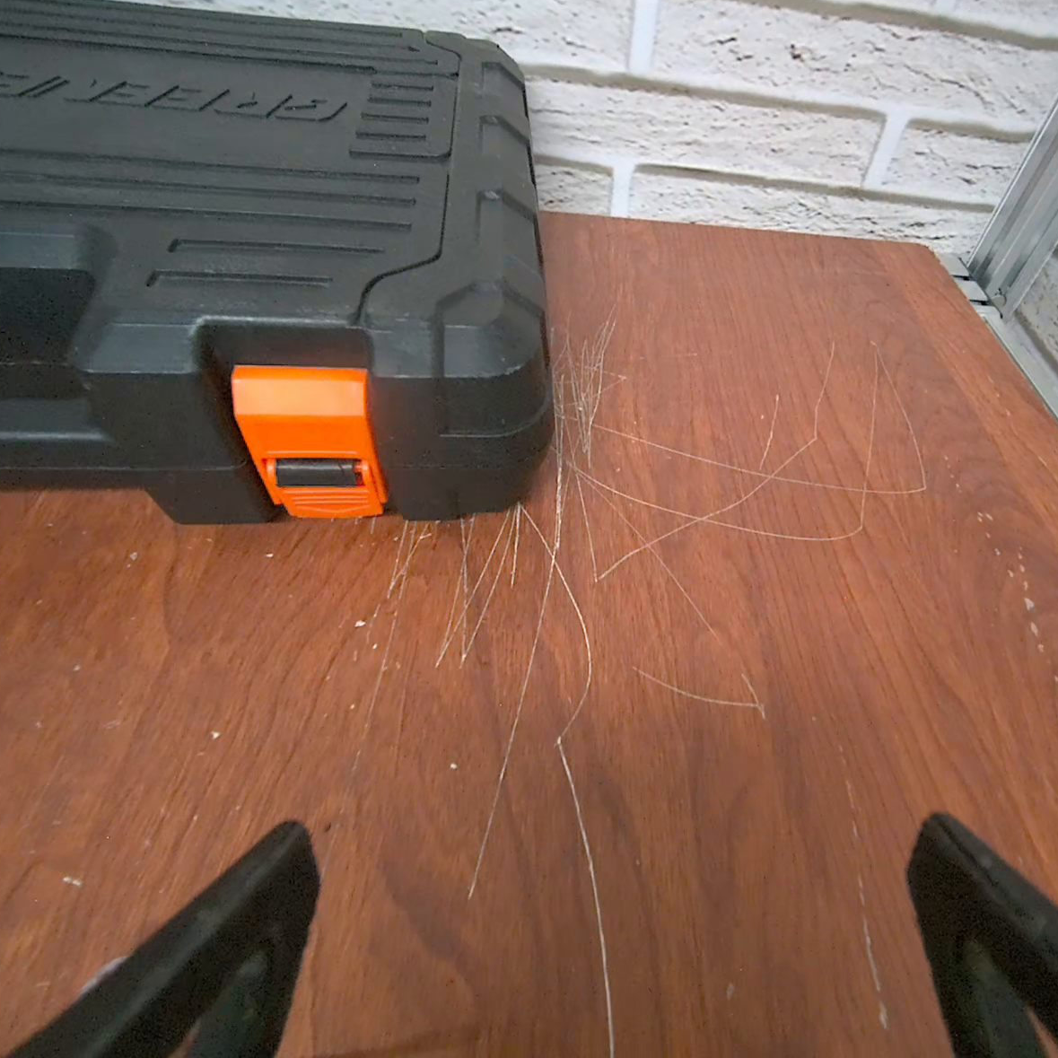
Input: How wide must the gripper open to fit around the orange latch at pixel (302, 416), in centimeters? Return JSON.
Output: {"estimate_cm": 3.6}
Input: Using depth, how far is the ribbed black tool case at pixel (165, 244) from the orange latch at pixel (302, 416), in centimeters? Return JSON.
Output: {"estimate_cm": 5.9}
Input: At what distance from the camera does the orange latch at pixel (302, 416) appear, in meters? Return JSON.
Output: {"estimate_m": 0.166}
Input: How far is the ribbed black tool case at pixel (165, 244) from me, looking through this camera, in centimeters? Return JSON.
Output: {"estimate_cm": 16.8}
